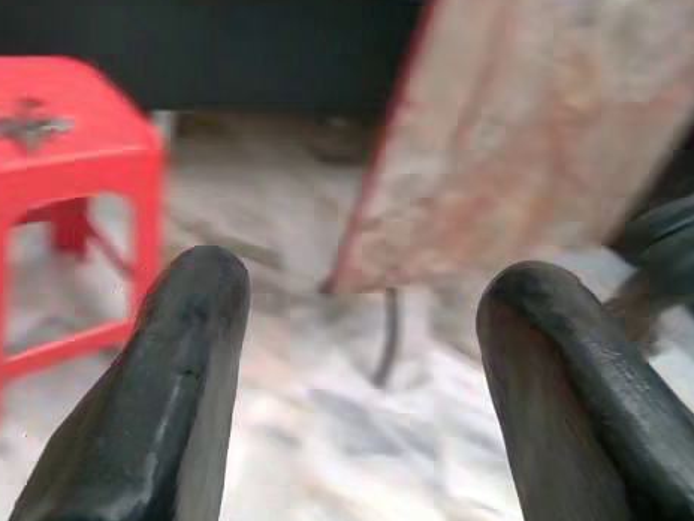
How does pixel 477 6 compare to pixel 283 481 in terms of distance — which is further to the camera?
pixel 283 481

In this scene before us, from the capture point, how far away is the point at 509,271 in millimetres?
102

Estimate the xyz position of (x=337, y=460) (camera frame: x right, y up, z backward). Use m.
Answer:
(-0.018, -0.344, -1.046)

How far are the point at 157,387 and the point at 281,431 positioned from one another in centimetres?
103.9

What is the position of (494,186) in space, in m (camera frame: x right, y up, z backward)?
(0.260, 0.131, -1.100)

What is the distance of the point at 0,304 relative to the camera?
76.2cm

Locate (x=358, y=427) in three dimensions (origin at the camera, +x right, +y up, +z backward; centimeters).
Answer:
(1.9, -30.7, -111.8)

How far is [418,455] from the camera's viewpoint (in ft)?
3.657

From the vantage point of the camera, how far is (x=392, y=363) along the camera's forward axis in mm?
1281

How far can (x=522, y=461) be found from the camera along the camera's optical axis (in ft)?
0.286

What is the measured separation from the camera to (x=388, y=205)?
3.108ft

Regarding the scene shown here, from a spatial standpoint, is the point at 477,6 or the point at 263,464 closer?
the point at 477,6

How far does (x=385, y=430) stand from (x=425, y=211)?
41.7 centimetres

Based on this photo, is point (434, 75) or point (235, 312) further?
point (434, 75)

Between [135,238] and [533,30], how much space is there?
2.131ft

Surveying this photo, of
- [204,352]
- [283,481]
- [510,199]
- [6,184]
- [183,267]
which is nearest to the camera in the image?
[204,352]

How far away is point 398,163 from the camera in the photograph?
89.8cm

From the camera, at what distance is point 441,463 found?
111.8cm

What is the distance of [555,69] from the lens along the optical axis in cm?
99.0

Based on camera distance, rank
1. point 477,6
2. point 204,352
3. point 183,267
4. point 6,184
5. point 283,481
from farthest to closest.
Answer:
point 283,481 → point 477,6 → point 6,184 → point 183,267 → point 204,352

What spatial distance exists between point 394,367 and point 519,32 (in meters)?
0.691

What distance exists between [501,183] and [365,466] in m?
0.556
